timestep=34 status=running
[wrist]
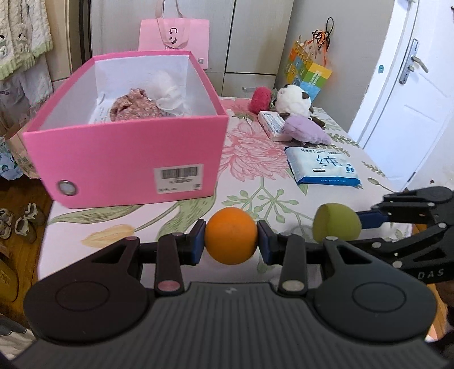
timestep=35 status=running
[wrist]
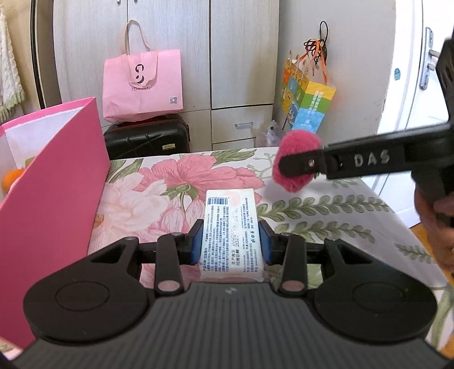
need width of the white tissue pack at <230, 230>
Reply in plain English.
I'd put it at 1.4 inches.
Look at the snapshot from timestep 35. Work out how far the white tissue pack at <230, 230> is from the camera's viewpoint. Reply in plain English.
Roughly 5.2 inches.
